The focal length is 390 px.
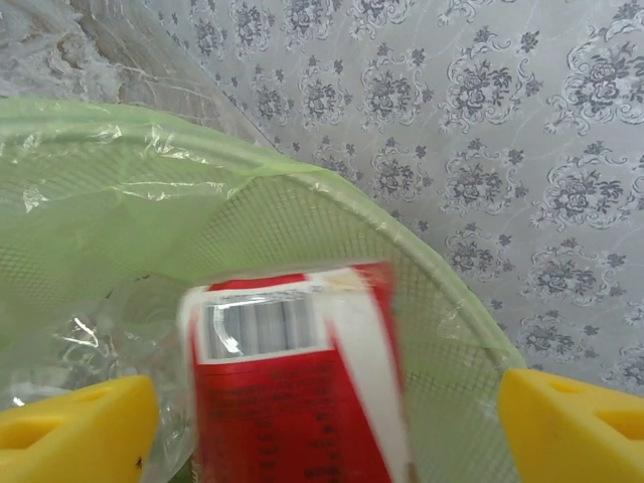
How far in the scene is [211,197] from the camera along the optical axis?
132mm

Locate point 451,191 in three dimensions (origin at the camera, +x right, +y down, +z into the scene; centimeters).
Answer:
(12.4, -4.9, 38.0)

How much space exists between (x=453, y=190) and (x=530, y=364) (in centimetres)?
22.4

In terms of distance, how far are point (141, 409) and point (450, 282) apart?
0.103 meters

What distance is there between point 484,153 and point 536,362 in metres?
0.249

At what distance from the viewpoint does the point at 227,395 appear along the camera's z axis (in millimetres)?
90

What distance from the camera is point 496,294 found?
413 millimetres

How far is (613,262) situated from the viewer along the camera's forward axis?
1.039ft

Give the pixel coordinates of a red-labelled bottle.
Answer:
(293, 393)

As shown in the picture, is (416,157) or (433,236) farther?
(433,236)

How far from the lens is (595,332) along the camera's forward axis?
363 mm

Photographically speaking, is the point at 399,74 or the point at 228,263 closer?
the point at 228,263

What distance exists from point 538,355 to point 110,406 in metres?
0.452

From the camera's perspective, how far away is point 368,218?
0.452 ft

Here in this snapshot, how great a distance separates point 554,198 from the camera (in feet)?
1.046

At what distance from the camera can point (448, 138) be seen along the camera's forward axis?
351 mm

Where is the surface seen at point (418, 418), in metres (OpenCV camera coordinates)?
(0.036, 0.066, 0.147)

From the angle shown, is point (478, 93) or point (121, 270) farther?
point (478, 93)
